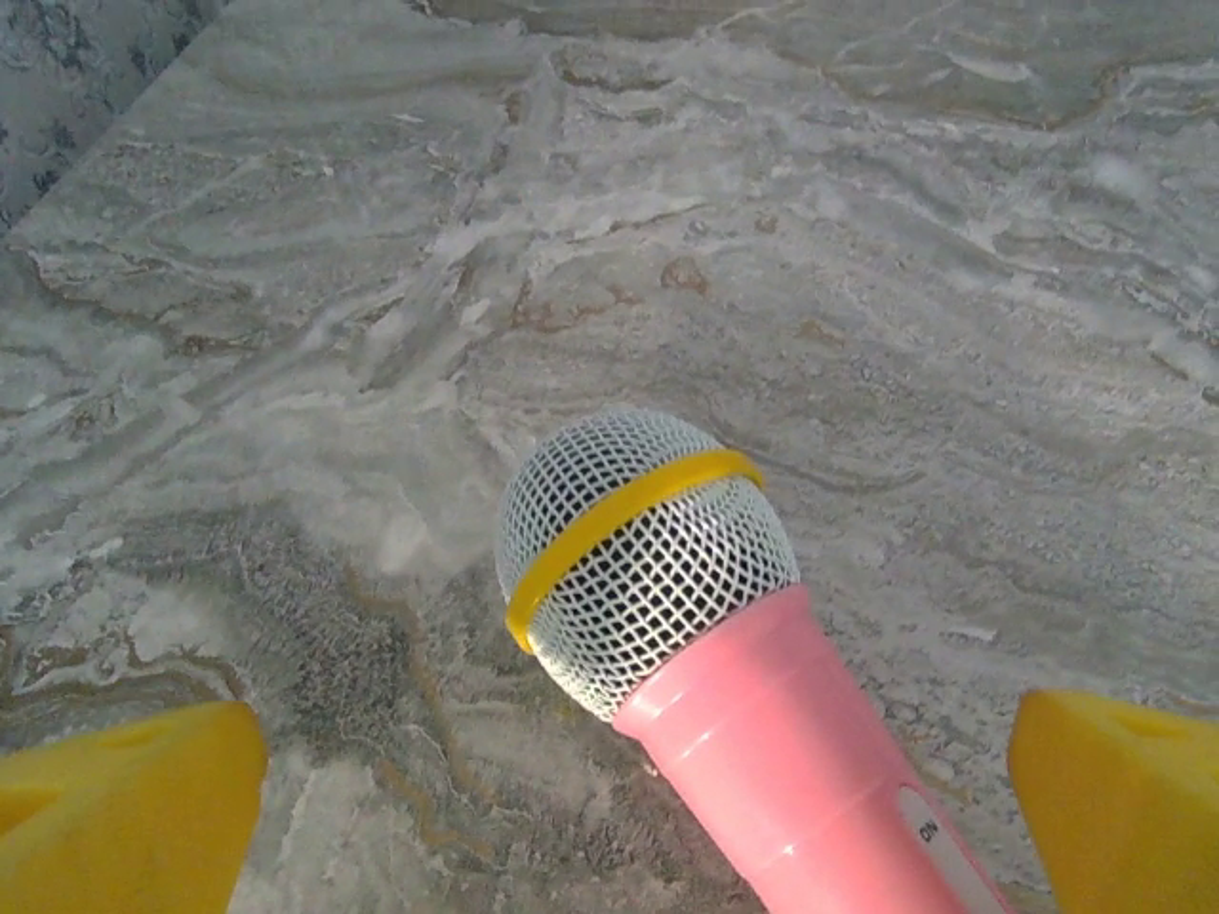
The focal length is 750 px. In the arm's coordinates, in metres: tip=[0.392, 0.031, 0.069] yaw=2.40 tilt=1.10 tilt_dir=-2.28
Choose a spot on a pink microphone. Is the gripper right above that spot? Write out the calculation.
Pink microphone: pixel (762, 667)
Spot straight below the gripper: (645, 830)
Gap right in the image ≈ 0.020 m
Gap up in the image ≈ 0.014 m
Image right, in the arm's axes = (cos(yaw), sin(yaw)) = (cos(2.40), sin(2.40)) = (-0.737, 0.675)
Image up, in the arm's axes = (-sin(yaw), cos(yaw)) = (-0.675, -0.737)
Move = gap right × image right + gap up × image up = 0.020 × (-0.737, 0.675) + 0.014 × (-0.675, -0.737) = (-0.024, 0.003) m
Target = tip + move = (0.392, 0.031) + (-0.024, 0.003) = (0.368, 0.034) m
Distance to move = √((-0.024)² + 0.003²) = 0.024 m
Lined up (within 0.02 m)? 0.024 ≥ 0.02, so no
